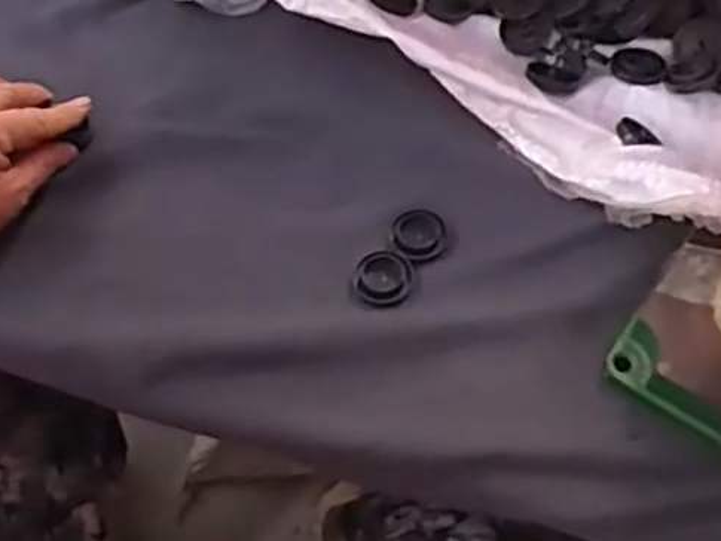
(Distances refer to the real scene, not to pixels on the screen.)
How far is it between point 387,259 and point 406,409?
0.092 meters

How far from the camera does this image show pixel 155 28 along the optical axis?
63.7 cm

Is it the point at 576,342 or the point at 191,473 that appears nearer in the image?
the point at 576,342

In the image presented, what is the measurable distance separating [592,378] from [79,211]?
12.08 inches

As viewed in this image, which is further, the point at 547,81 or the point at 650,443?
the point at 547,81

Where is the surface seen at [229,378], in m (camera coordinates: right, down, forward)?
(-0.070, 0.057, 0.510)

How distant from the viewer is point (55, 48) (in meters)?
0.643

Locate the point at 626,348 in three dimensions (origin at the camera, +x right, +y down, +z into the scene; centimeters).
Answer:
(13.9, 4.1, 49.8)

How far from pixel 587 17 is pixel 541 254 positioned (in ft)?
0.547

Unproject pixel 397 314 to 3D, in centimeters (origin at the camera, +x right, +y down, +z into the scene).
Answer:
(2.0, 2.4, 52.3)

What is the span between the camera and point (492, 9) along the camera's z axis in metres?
0.616

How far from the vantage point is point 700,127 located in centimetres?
56.4

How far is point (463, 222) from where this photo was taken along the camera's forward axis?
552mm

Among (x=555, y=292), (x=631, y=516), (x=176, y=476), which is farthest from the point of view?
(x=176, y=476)

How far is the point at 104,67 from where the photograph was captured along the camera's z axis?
627mm

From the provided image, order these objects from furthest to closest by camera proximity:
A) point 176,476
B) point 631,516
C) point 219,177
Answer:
point 176,476, point 219,177, point 631,516

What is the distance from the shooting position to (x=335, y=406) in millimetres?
497

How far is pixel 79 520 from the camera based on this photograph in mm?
614

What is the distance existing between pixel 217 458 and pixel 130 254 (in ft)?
1.569

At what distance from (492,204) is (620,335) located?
0.110 meters

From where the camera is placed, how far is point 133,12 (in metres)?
0.650

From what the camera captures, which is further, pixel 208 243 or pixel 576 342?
pixel 208 243

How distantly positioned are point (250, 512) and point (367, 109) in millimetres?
521
